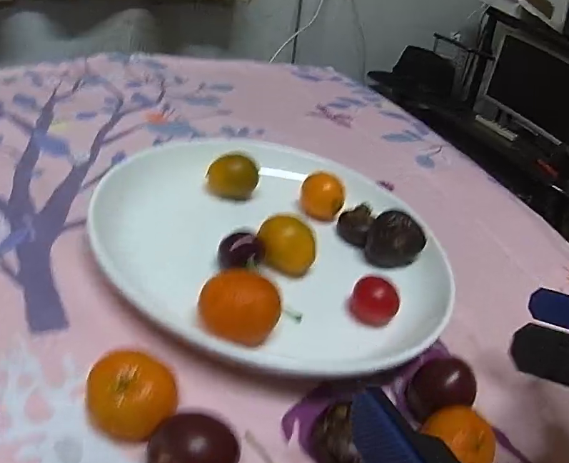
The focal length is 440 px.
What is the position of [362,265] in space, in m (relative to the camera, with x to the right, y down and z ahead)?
(0.059, 0.024, 0.329)

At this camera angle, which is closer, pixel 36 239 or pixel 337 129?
pixel 36 239

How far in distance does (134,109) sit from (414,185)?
1.066 ft

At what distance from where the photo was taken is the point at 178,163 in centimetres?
35.3

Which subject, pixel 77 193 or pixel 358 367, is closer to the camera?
pixel 358 367

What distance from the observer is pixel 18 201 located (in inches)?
11.46

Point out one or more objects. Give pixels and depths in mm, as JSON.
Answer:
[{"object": "dark plum", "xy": [193, 455], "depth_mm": 150}, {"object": "white plate", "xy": [150, 243], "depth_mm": 284}]

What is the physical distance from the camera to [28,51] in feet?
2.828

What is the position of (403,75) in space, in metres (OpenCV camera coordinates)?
(0.396, -0.486, 1.299)

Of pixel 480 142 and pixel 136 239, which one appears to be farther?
pixel 480 142

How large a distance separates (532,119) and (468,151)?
1.415 feet

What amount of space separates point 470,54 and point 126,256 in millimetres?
1571

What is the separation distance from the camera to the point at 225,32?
44.32 inches

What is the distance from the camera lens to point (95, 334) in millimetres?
217

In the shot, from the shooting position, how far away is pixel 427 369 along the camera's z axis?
22.8cm

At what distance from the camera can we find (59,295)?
23.0 centimetres

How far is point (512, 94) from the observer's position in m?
1.396

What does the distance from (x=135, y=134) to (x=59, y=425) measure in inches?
12.71
